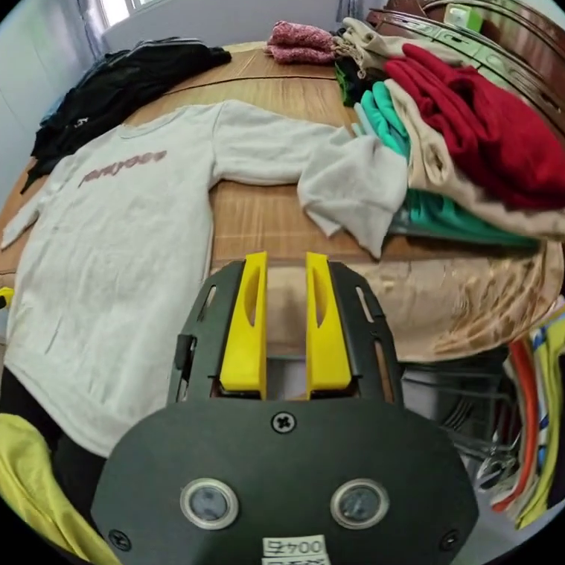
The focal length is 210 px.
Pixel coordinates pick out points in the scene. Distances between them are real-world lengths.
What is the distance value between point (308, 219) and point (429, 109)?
0.235 meters

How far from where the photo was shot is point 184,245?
27.8cm

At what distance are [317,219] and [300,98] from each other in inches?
18.38

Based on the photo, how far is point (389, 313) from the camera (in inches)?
10.42

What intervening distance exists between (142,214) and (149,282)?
14.6 centimetres

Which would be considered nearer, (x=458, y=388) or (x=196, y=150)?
(x=196, y=150)

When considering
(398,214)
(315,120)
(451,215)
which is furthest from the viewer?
(315,120)

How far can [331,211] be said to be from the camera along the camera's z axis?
26.9 cm

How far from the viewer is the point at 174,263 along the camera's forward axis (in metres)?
0.273

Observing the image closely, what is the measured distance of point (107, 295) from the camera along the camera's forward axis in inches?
10.80

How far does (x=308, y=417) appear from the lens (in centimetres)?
4.8

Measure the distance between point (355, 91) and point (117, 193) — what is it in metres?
0.656

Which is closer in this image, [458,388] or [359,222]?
[359,222]

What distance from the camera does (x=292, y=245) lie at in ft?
0.939

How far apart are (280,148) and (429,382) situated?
0.998 meters

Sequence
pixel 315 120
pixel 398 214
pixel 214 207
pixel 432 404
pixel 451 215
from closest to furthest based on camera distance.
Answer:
pixel 451 215 < pixel 398 214 < pixel 214 207 < pixel 315 120 < pixel 432 404

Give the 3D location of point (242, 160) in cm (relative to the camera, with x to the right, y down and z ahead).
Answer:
(-7.6, -22.3, 33.6)

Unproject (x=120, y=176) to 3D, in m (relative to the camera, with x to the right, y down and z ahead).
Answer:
(-0.380, -0.236, 0.353)

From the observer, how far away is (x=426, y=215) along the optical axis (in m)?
0.220

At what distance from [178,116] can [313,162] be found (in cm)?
48.2

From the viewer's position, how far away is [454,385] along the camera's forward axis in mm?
683

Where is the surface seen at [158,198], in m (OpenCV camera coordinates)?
(-0.236, -0.153, 0.329)
